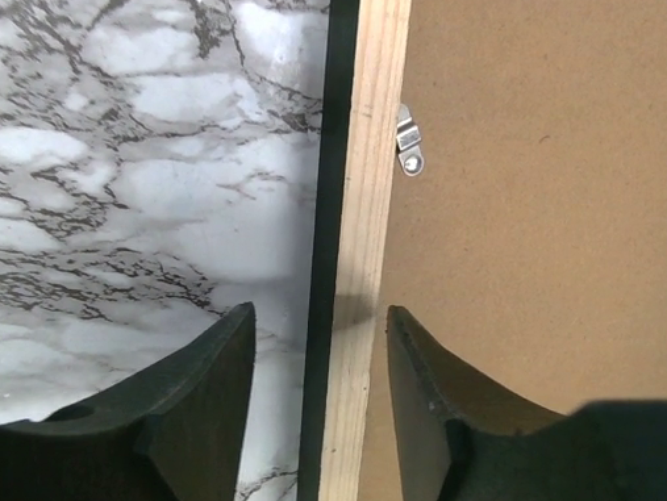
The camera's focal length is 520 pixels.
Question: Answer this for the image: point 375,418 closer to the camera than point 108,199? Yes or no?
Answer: No.

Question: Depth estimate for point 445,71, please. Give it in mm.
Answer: 153 mm.

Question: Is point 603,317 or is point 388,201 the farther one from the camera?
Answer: Point 603,317.

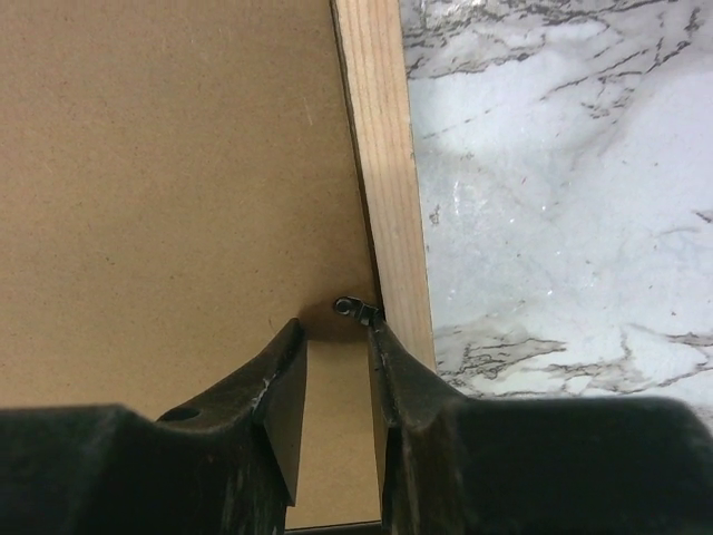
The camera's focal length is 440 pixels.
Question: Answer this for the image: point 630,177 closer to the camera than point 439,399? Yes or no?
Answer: No.

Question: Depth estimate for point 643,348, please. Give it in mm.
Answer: 171 mm.

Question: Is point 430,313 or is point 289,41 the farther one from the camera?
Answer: Point 430,313.

